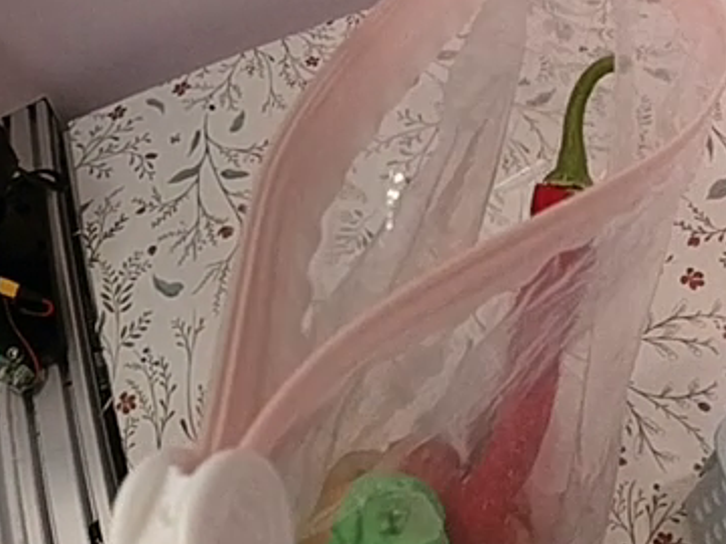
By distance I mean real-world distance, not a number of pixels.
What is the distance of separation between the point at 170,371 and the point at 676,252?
346mm

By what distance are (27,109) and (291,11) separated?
29.0cm

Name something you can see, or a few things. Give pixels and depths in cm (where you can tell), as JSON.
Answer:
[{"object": "zipper", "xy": [474, 285]}, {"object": "white slider", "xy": [206, 538], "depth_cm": 5.4}]

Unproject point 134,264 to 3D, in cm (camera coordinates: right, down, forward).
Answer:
(-16.6, -0.5, 48.2)

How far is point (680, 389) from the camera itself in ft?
1.253

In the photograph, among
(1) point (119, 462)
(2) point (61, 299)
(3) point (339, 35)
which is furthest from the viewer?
(3) point (339, 35)

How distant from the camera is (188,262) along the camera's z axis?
18.82 inches

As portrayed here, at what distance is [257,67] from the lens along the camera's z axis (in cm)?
60.4

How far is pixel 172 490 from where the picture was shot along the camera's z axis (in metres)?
0.056

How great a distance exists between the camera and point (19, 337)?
0.434 m

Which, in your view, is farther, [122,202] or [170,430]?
[122,202]

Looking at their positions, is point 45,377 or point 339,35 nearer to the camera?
point 45,377

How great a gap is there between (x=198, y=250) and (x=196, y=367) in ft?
0.314

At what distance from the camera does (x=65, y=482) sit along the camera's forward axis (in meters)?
0.385

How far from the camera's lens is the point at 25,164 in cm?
56.6

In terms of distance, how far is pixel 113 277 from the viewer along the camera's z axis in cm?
47.8

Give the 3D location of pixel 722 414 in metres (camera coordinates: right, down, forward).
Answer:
(0.216, 0.084, 0.369)

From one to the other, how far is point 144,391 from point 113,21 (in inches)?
14.86
